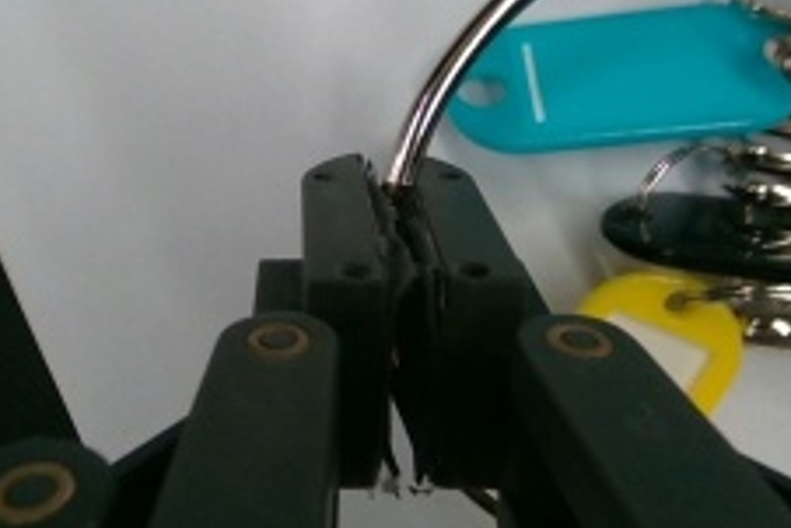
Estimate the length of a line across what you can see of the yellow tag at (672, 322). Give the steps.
True size ≈ 1.9 cm
Edges: (616, 276), (733, 372)
Size in the image = √((733 − 616)² + (372 − 276)²) = 151 px
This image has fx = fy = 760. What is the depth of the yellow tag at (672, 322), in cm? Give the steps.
Distance = focal length × true size ÷ size in the image = 760 × 1.9 ÷ 151 = 9.6 cm
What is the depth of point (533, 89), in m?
0.105
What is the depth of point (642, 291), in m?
0.099
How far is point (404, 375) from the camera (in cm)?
8.9
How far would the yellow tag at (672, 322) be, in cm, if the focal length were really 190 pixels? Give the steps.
Distance = focal length × true size ÷ size in the image = 190 × 1.9 ÷ 151 = 2.4 cm
